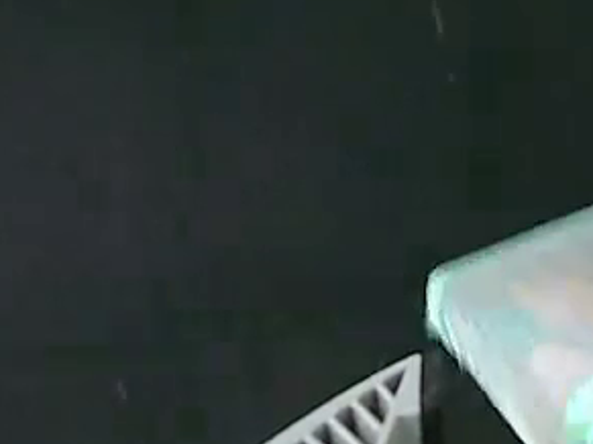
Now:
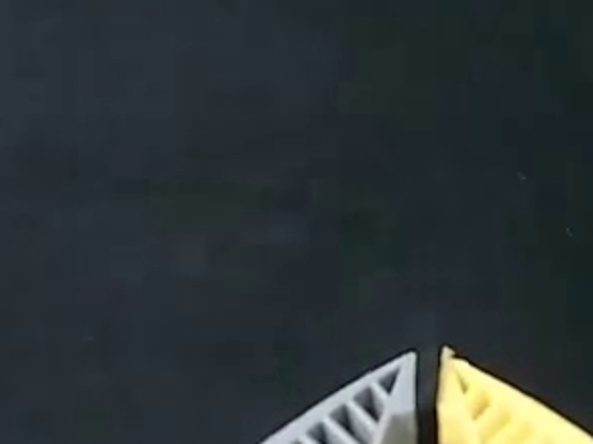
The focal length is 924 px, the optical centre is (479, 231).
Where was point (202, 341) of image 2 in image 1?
out of view
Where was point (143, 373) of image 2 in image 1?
out of view
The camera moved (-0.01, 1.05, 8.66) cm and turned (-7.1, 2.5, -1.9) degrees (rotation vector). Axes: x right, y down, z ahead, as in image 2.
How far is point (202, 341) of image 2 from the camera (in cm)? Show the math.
In image 1: out of view, so can't triangulate
Depth by eye: about 24.6 cm
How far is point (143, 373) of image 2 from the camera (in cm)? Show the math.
In image 1: out of view, so can't triangulate
Depth by eye: about 24.4 cm
